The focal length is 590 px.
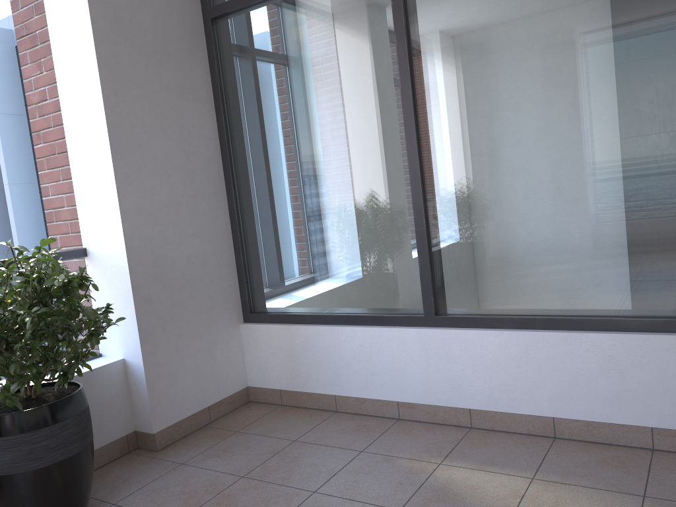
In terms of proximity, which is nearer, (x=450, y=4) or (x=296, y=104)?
(x=450, y=4)

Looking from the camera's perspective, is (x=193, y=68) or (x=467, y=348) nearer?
(x=467, y=348)

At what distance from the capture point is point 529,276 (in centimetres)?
271

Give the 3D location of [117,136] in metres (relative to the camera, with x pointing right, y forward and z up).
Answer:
(-1.11, 2.96, 0.59)

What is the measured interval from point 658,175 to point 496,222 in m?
0.70

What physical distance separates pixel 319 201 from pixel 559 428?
1676 millimetres

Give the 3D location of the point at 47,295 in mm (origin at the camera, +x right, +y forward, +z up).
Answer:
(-1123, 2267, -162)

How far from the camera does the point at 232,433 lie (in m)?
3.21

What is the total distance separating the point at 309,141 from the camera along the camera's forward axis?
326 cm

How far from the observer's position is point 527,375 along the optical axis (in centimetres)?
272

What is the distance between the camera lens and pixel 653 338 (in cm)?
242

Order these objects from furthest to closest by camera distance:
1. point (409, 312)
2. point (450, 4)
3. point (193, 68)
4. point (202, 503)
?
point (193, 68)
point (409, 312)
point (450, 4)
point (202, 503)

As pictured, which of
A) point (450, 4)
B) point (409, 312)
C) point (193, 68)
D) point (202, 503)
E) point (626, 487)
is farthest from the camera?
point (193, 68)

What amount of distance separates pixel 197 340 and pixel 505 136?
6.55ft

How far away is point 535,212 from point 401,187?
684 millimetres

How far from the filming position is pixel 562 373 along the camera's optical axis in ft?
8.66

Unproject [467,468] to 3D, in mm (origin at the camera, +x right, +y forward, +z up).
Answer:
(553, 2510, -921)

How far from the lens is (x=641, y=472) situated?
231cm

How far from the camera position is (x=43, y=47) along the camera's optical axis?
10.1 feet

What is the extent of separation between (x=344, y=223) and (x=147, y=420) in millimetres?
1477

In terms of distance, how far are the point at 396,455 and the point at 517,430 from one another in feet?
1.96

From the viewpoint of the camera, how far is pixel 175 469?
2842mm

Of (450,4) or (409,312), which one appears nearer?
(450,4)
